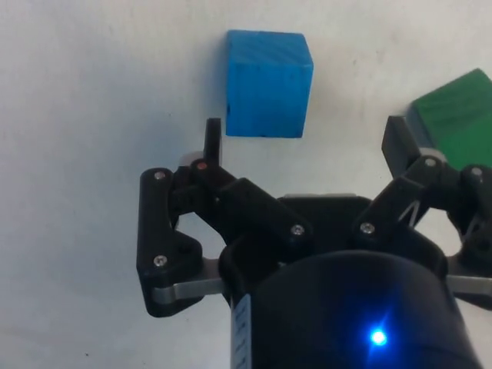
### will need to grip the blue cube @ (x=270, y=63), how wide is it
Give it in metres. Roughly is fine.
0.05 m wide.

